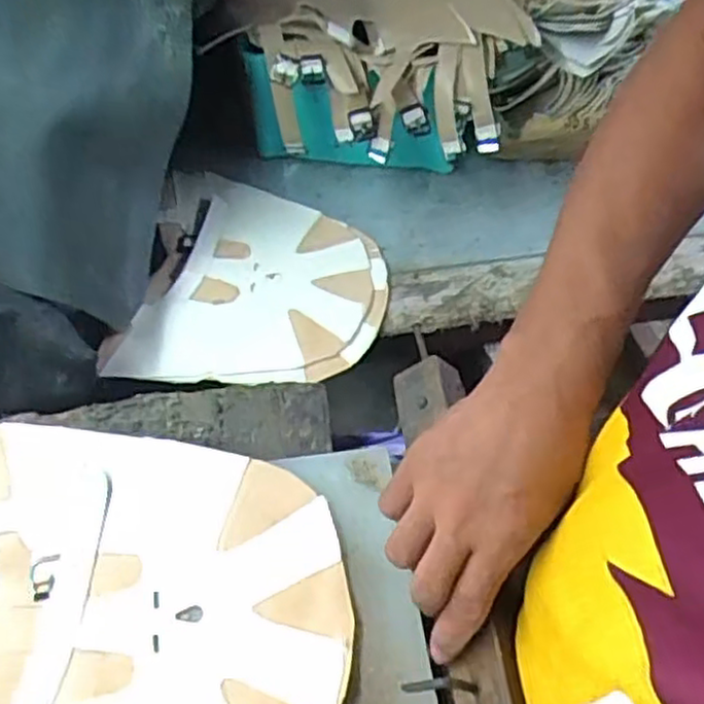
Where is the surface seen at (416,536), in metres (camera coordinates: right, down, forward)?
(0.036, 0.104, 0.416)

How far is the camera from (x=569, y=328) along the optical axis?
0.42 m

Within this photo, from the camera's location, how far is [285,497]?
1.563 feet

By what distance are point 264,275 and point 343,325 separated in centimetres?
9.4

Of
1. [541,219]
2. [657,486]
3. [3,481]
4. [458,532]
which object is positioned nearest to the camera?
[657,486]

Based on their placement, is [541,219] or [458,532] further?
[541,219]

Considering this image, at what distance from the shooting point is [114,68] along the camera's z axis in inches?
24.53

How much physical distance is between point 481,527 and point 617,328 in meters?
0.14

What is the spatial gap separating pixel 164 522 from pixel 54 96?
38.0 cm

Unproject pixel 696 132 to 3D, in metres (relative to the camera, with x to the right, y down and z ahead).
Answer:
(0.192, -0.122, 0.413)

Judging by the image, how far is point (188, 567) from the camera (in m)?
0.45

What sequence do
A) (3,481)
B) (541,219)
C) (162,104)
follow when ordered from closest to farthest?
(3,481) → (162,104) → (541,219)

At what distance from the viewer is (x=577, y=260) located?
1.385 feet

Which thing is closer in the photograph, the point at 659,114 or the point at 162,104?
the point at 659,114

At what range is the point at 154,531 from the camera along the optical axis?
1.519 ft

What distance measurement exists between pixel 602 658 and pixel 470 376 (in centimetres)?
52.4

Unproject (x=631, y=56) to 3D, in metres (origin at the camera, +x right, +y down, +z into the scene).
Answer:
(0.304, -0.321, 0.805)

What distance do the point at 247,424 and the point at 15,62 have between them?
1.133ft

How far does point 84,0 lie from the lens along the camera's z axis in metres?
0.57

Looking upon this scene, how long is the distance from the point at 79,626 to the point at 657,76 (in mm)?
450

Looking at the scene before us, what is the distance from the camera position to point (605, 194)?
421mm

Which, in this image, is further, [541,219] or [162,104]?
[541,219]

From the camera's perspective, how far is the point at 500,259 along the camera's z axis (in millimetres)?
757
